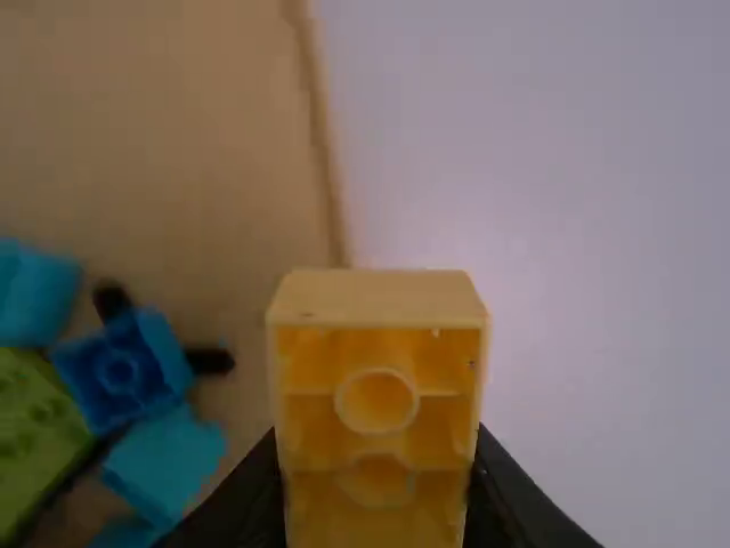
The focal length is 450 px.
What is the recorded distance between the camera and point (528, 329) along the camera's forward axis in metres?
0.193

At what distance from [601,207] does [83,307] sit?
0.218 metres

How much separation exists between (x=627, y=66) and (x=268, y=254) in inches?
6.85

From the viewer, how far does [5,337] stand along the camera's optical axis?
0.501ft

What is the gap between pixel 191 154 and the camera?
174 millimetres

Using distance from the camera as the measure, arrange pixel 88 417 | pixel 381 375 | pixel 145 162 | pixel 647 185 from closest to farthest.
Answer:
pixel 381 375, pixel 88 417, pixel 145 162, pixel 647 185

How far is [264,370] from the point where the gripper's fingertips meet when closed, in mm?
96

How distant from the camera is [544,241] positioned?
0.629ft

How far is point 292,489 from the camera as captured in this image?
7.4 centimetres

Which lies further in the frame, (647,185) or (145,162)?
(647,185)

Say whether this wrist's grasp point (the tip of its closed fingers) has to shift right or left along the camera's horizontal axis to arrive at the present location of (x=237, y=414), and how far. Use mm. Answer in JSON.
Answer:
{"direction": "left", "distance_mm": 56}

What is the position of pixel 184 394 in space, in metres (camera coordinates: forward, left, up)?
(0.177, 0.076, -0.046)

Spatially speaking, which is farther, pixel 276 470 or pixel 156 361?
pixel 156 361

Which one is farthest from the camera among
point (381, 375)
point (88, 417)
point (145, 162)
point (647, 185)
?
point (647, 185)

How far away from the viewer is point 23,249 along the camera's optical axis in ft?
0.507

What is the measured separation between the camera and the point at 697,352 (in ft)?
0.659

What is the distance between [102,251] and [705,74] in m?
0.266

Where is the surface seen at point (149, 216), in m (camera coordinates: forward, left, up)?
(0.173, 0.088, 0.024)

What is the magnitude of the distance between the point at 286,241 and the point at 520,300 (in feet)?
0.335

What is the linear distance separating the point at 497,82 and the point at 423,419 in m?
0.163

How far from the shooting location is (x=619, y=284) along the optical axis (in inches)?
7.71

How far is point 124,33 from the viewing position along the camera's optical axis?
169 mm

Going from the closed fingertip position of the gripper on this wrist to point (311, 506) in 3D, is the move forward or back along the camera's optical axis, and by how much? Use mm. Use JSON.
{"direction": "back", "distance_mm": 21}

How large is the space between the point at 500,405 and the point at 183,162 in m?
0.165

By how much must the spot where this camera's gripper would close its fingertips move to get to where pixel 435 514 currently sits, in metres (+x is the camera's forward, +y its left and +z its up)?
(-0.020, -0.010, -0.005)

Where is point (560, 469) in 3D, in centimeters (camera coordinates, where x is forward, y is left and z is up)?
(19.7, -8.3, -8.5)

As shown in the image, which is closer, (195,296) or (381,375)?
(381,375)
